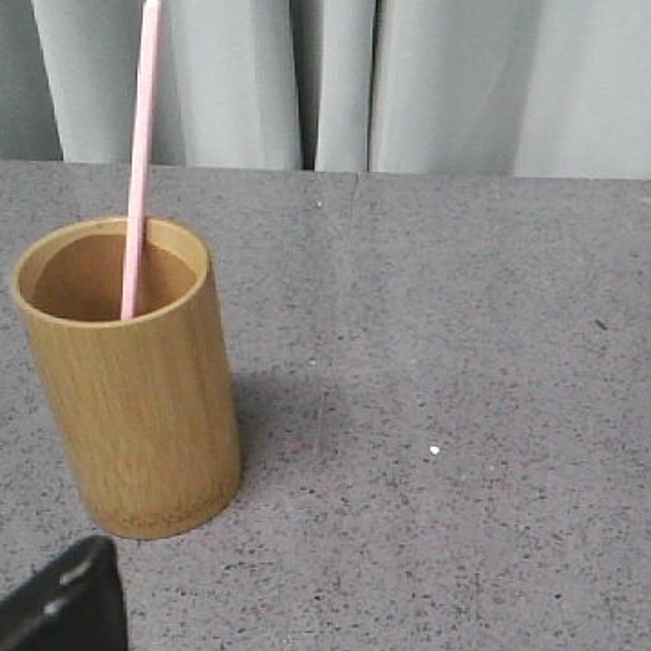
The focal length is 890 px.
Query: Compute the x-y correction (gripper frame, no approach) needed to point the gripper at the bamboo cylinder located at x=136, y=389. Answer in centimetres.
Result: Left by 11.2 cm and down by 6.9 cm.
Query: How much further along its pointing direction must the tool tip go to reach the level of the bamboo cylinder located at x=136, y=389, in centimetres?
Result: Approx. 22.8 cm.
